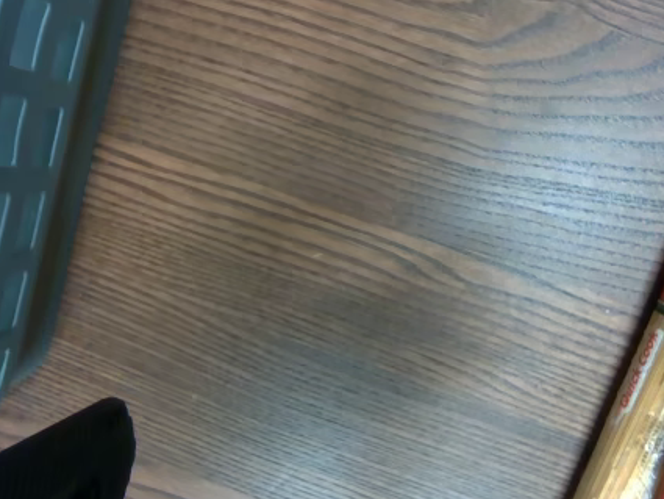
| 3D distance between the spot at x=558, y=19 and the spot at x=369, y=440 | 23 centimeters. |
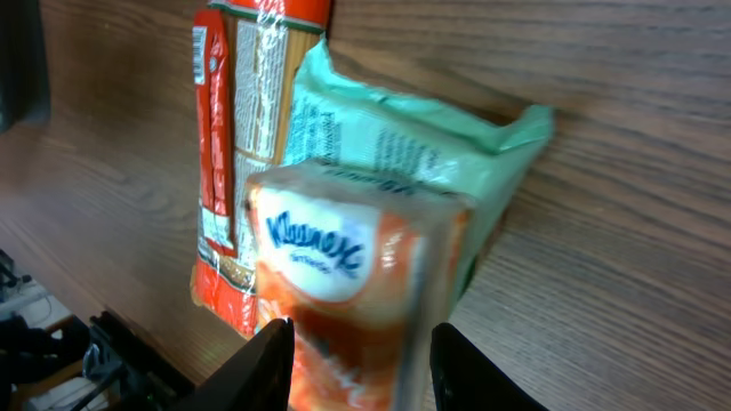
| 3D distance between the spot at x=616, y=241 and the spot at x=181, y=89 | 32 centimeters. |
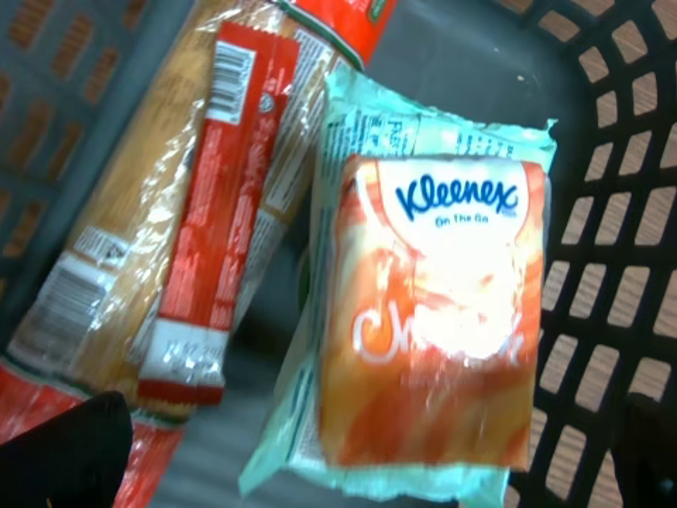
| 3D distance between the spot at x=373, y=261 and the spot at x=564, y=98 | 21 centimeters. |
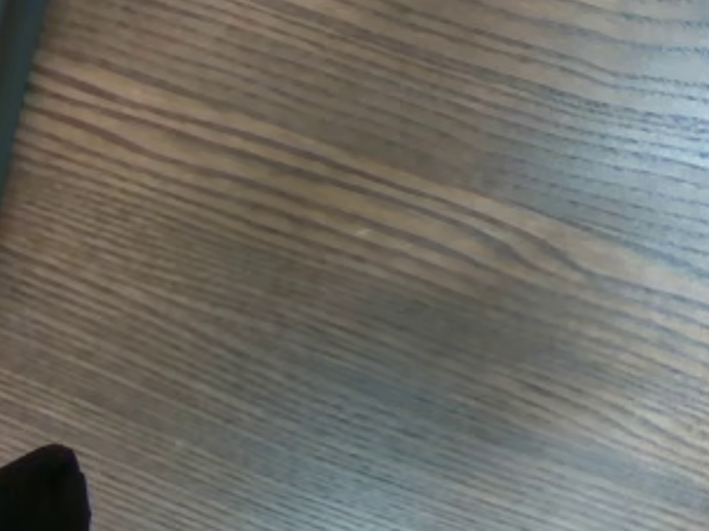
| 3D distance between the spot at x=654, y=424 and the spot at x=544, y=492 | 4 centimeters. |
